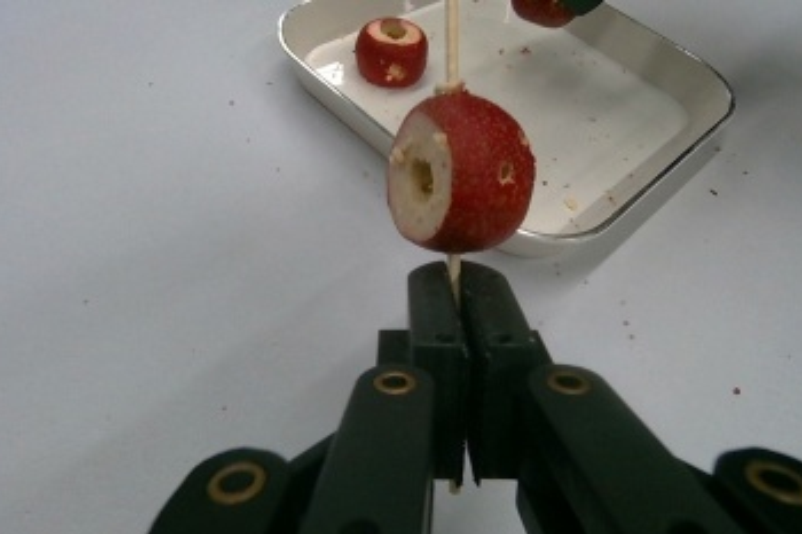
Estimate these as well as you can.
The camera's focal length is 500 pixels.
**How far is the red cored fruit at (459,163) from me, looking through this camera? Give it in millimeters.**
78 mm.

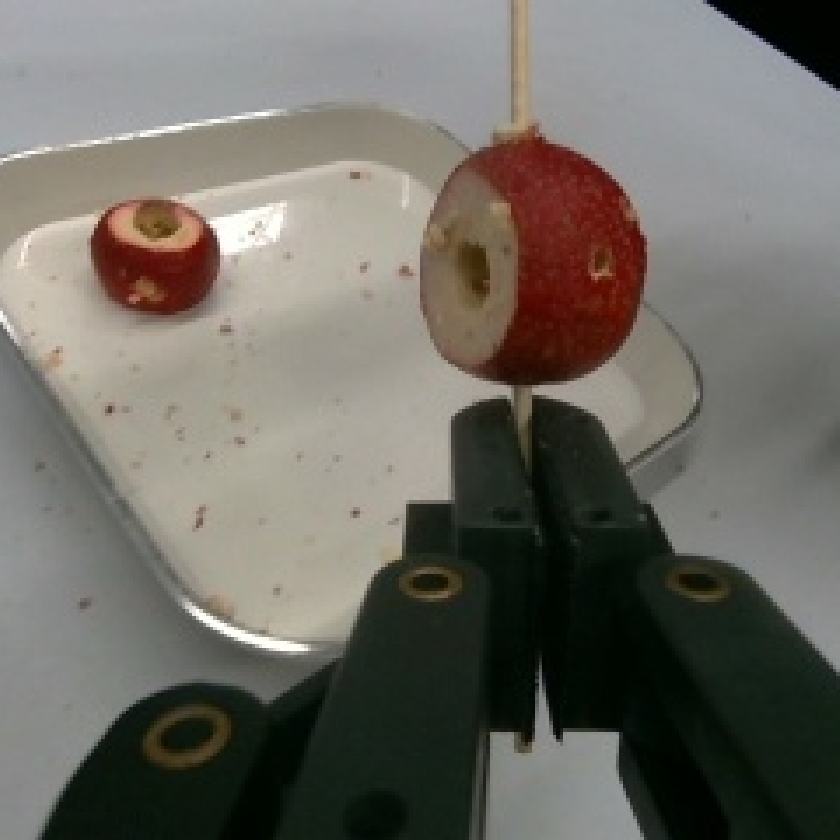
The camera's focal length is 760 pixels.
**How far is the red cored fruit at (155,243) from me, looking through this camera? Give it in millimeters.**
176 mm.

